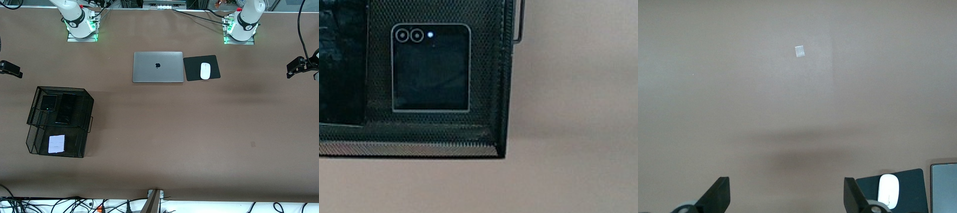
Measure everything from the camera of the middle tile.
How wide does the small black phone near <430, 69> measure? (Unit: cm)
7.1 centimeters

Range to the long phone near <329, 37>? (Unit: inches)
16.3 inches

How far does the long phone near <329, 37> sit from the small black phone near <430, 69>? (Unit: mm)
96 millimeters

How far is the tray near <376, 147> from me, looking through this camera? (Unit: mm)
437 millimeters

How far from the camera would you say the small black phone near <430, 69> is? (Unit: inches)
16.6 inches

